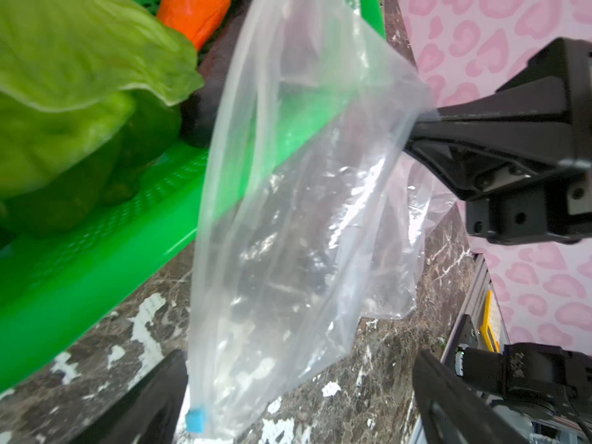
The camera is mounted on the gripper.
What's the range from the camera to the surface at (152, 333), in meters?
0.169 meters or so.
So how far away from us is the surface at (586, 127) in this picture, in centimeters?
The surface at (586, 127) sits about 12.2 centimeters away.
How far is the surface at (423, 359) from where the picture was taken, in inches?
I'd estimate 3.4 inches.
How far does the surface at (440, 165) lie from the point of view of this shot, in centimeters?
Approximately 15.9 centimeters.
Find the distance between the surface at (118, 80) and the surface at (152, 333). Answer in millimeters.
Estimated: 149 millimeters.
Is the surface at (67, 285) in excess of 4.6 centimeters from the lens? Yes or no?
yes
